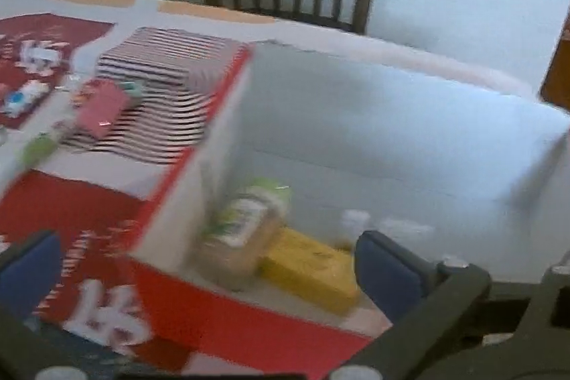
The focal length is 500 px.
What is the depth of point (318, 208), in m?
0.40
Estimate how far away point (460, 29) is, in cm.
117.9
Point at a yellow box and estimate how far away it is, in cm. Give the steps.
Position in the image: (301, 265)
Edges: (302, 298), (327, 245)
Span in pixels = √((327 − 302)² + (298 − 245)²) = 59 px
True span ≈ 4.0 cm
Distance = focal length × true span ÷ span in pixels = 500 × 4.0 ÷ 59 = 33.9 cm
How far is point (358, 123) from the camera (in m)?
0.40
